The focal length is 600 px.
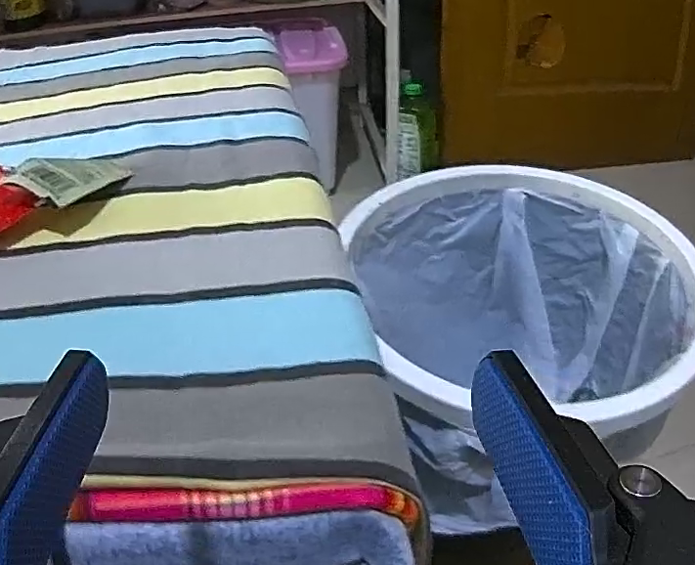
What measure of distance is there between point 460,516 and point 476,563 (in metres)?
0.144

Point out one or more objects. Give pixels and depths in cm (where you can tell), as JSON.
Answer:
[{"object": "pink-lidded box", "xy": [314, 97]}, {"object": "white bin", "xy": [533, 283], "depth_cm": 46.2}]

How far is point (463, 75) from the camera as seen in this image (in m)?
1.206

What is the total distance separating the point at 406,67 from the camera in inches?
49.76

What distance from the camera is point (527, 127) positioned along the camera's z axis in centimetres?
130.2

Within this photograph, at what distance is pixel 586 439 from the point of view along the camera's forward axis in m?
0.090

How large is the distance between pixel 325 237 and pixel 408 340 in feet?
0.553

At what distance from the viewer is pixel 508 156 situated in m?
1.337

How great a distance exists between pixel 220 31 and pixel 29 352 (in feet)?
1.596

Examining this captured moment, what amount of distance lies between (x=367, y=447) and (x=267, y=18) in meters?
1.297

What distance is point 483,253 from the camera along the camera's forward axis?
1.516ft

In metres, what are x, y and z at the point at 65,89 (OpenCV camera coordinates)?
(-0.255, -0.172, 0.485)

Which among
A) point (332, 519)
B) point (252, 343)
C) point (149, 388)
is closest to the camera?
point (332, 519)

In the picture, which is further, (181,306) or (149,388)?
(181,306)

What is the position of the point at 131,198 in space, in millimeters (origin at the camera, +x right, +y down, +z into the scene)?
(-123, -46, 327)

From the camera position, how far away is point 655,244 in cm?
37.5

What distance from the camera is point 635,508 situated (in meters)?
0.073

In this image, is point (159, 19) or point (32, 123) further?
point (159, 19)
